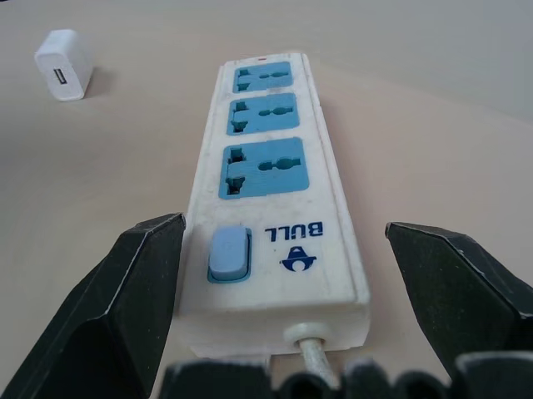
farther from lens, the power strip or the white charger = white charger
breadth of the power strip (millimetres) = 57
